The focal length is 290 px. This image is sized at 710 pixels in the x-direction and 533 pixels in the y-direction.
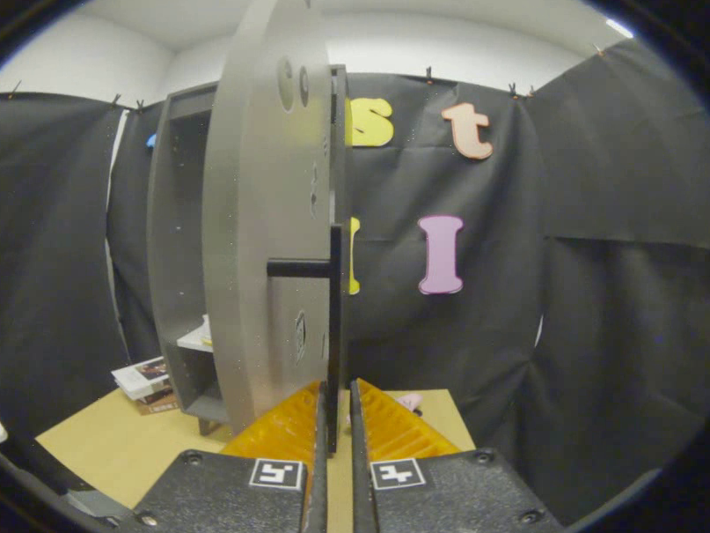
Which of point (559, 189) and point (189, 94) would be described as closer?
point (189, 94)

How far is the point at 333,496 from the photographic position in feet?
1.246

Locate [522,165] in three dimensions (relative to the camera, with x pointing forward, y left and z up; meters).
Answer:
(0.840, -0.596, 0.415)

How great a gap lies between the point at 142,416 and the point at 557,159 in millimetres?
1662

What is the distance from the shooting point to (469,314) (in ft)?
2.966

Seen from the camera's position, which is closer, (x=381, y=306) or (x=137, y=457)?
(x=137, y=457)

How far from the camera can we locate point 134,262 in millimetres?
941

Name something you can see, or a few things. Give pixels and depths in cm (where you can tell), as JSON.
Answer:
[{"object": "shelf", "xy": [197, 338], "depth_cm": 55.1}, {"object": "grey shoe cabinet", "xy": [175, 260], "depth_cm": 54.0}, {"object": "cabinet door", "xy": [263, 242]}, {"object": "light wooden tabletop", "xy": [131, 454], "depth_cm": 39.9}]

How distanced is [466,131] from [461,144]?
6.5 centimetres

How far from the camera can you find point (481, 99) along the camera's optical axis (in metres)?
0.818

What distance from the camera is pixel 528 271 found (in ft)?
2.850

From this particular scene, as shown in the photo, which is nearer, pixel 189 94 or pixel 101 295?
pixel 189 94

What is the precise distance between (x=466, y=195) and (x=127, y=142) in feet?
4.750

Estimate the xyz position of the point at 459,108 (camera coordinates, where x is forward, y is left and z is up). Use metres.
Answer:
(0.830, -0.381, 0.641)

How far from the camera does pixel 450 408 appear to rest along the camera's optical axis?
728 millimetres

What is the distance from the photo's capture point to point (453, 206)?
87.3 centimetres

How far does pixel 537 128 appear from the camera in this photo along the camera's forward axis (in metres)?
0.794

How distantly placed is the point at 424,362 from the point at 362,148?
0.857 m
